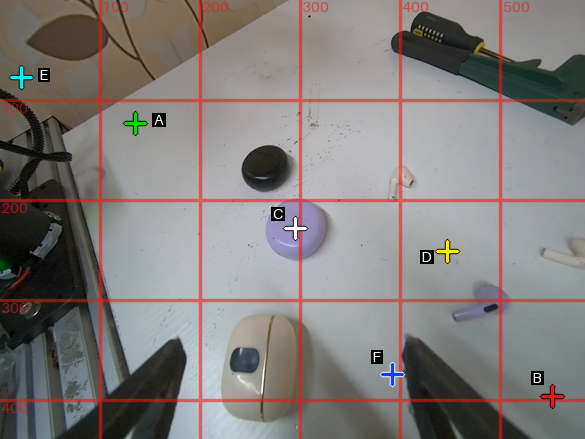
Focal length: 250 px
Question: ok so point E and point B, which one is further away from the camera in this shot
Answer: Point E.

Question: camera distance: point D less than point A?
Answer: Yes.

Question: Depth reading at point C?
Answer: 194 mm.

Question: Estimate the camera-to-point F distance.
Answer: 149 mm.

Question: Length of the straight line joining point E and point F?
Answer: 661 mm.

